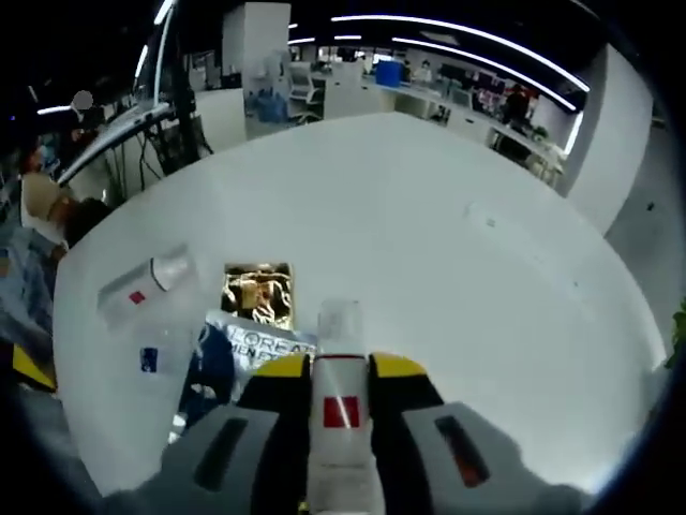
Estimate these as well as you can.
the white tube seen at 339,413 observed depth - 78 mm
dist the white tube seen at 339,413 to the surface at 213,203 - 281 mm
larger camera distance the surface at 403,190 or the surface at 219,260 - the surface at 403,190
